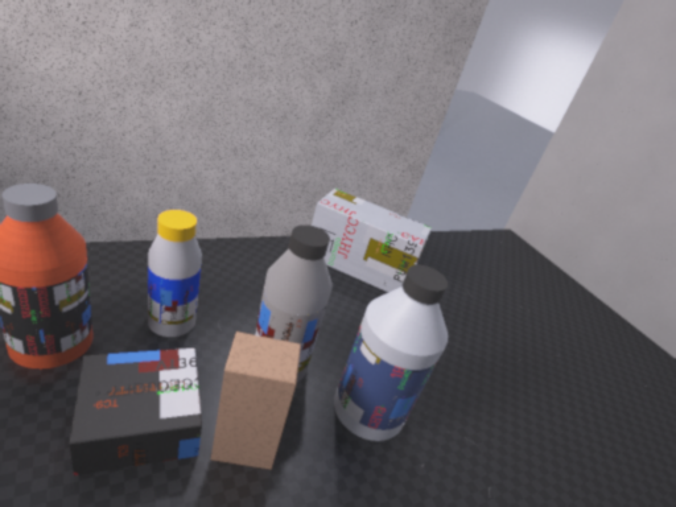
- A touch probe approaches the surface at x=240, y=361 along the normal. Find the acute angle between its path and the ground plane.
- around 90 deg
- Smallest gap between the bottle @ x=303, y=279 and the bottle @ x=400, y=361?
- around 32 mm
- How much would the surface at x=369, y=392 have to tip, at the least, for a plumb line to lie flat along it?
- around 0 deg
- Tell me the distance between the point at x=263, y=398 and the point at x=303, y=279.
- around 93 mm
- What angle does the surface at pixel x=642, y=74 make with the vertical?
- around 0 deg
